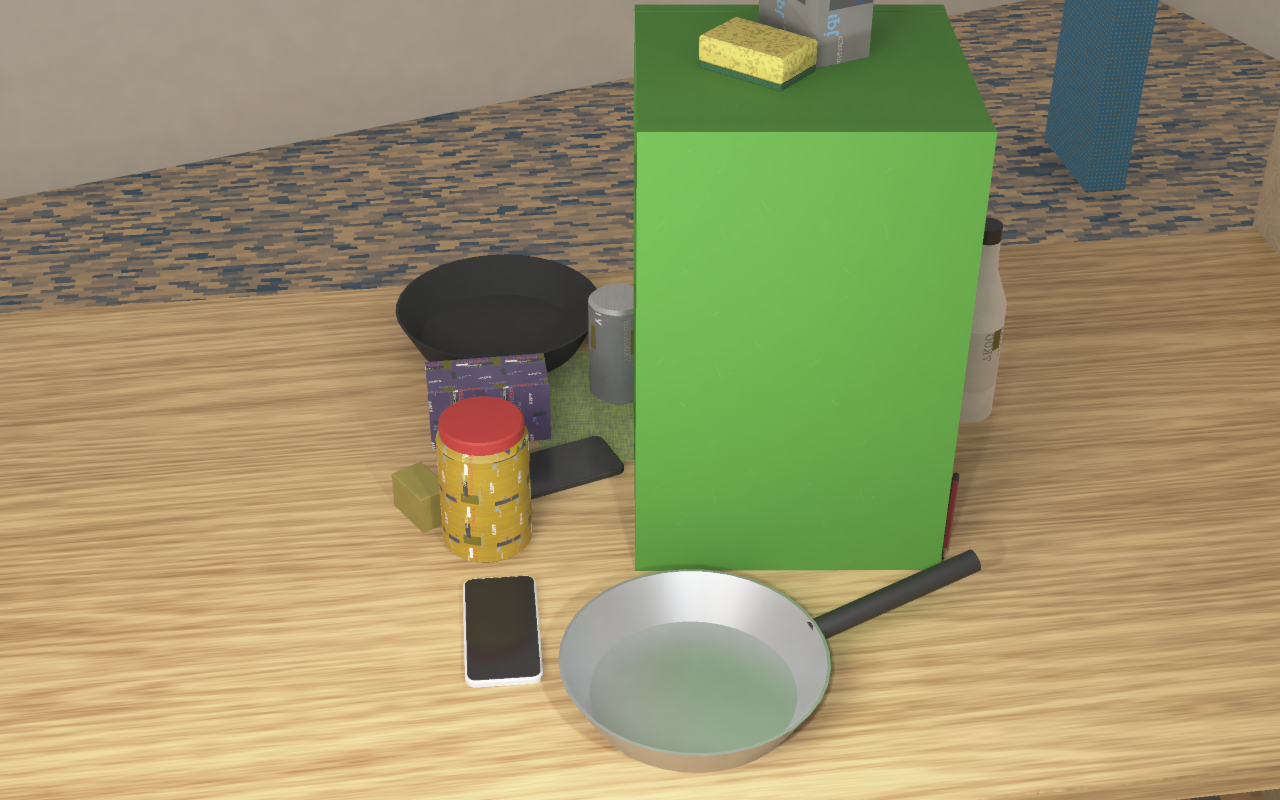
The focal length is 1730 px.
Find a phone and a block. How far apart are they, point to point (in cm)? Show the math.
Phone: pixel (501, 632), depth ≈ 160.1 cm
Block: pixel (418, 496), depth ≈ 171.5 cm
Difference across the image ≈ 15.1 cm
Depth difference = 171.5 - 160.1 = 11.4 cm
Straight-line distance = √(difference across the image² + depth difference²) = √(15.1² + 11.4²) = 18.9 cm
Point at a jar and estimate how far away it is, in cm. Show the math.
Position in the image: (484, 479)
Opposite edges: (480, 397), (487, 562)
Span in pixels = √((487 - 480)² + (562 - 397)²) = 165 px
True span ≈ 16.2 cm
Distance = focal length × true span / span in pixels = 1730 × 16.2 / 165 = 169.9 cm
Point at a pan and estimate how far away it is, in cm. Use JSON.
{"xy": [712, 661], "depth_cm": 157.6}
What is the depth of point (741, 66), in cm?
150.7
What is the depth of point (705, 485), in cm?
163.0
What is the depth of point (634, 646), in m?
1.592
